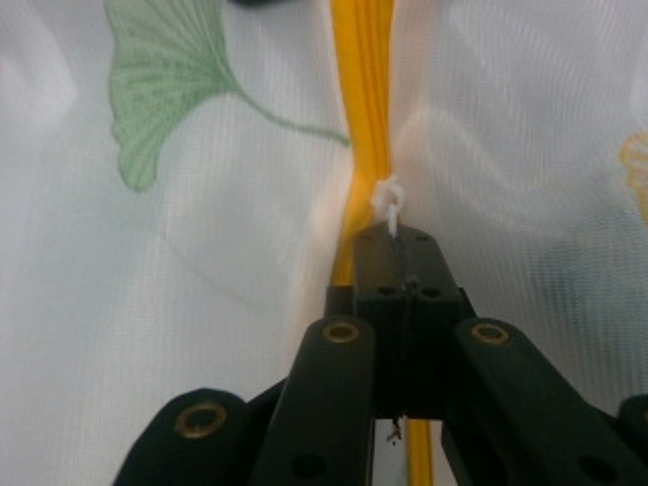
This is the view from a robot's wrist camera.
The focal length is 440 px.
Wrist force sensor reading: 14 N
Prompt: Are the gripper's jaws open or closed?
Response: Closed, or nearly so

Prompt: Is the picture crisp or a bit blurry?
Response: A bit blurry

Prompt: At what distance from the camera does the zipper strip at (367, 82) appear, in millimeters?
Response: 102 millimetres

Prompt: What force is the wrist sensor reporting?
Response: The wrist force sensor reads 14 N.

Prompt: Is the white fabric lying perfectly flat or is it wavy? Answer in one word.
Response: Wavy

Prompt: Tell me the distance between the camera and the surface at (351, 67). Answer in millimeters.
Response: 102 millimetres

